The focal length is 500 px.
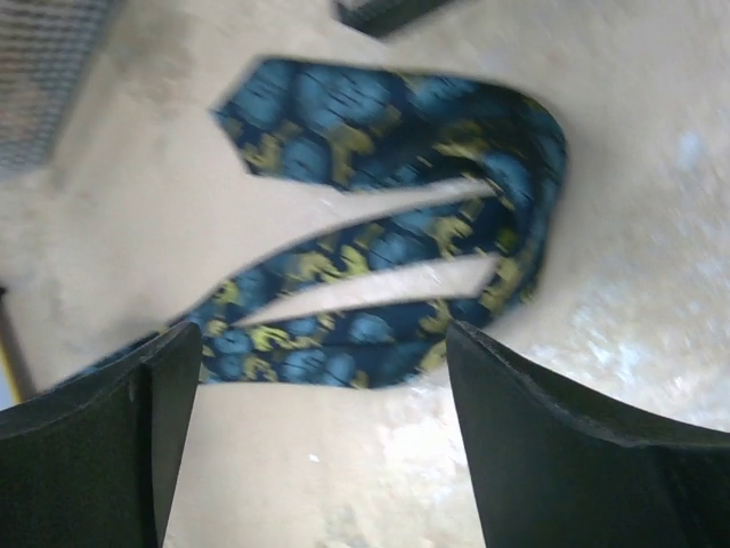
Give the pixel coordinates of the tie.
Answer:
(383,227)

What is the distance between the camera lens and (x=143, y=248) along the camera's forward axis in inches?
16.82

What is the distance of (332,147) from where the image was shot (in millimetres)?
304

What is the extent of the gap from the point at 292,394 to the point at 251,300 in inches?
3.00

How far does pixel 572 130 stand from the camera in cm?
24.6

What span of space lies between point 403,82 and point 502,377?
217 millimetres

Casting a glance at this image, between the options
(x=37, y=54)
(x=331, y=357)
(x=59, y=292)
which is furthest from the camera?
(x=59, y=292)

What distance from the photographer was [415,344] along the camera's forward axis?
29.7cm

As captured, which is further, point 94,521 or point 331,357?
point 331,357

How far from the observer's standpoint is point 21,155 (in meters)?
0.446

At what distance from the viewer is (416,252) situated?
0.289m

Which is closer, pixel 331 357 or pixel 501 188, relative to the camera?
pixel 501 188

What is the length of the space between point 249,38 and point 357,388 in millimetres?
247

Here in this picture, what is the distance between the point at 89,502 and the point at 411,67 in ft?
0.863

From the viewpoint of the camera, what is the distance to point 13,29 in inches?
12.79

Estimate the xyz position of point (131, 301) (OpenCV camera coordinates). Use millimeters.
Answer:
(-219, 26, 449)

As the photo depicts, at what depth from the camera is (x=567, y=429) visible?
7.9 centimetres

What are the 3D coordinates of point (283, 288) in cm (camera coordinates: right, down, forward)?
(-5.8, 1.0, 34.8)
